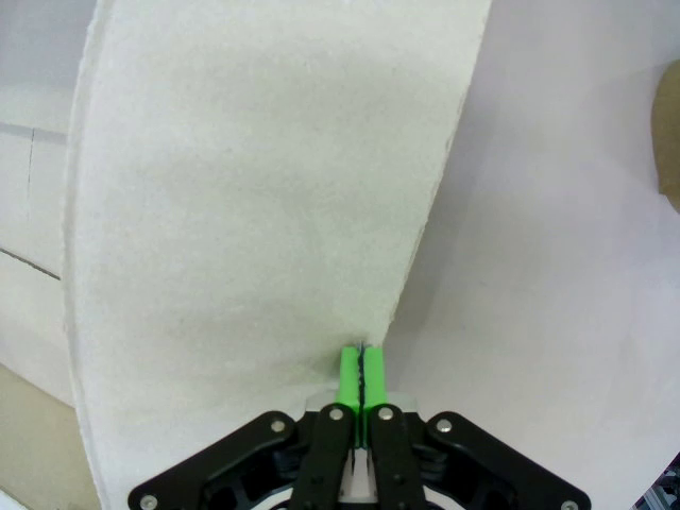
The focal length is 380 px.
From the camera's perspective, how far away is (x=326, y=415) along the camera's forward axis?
0.10 metres

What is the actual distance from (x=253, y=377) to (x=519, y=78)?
0.18 meters

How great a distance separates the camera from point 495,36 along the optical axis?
151 mm

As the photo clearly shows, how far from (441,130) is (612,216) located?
0.14 metres

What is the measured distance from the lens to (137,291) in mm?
107

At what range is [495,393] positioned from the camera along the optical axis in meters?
0.21

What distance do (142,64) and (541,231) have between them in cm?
19.1

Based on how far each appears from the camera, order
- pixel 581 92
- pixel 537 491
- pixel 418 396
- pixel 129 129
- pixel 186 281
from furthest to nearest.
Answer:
pixel 418 396 > pixel 581 92 > pixel 186 281 > pixel 129 129 > pixel 537 491

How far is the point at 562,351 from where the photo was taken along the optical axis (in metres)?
0.20

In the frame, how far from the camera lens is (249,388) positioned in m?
0.13

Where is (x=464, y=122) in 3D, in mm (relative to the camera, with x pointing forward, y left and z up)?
(167, -60, 68)

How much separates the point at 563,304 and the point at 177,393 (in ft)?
0.67

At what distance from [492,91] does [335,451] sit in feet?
0.55

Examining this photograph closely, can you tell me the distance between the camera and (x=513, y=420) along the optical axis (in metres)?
0.22

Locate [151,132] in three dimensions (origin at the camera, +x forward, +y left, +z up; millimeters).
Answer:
(90, 52, 36)

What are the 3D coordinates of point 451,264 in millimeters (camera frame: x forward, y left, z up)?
(190, -57, 0)

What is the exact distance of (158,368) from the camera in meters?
0.12

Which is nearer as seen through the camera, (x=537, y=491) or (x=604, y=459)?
(x=537, y=491)

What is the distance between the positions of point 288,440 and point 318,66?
0.333 ft

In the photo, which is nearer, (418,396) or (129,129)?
(129,129)

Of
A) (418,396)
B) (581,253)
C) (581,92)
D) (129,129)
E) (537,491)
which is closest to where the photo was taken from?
(537,491)

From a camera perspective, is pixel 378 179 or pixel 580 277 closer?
pixel 378 179

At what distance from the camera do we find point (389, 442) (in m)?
0.09
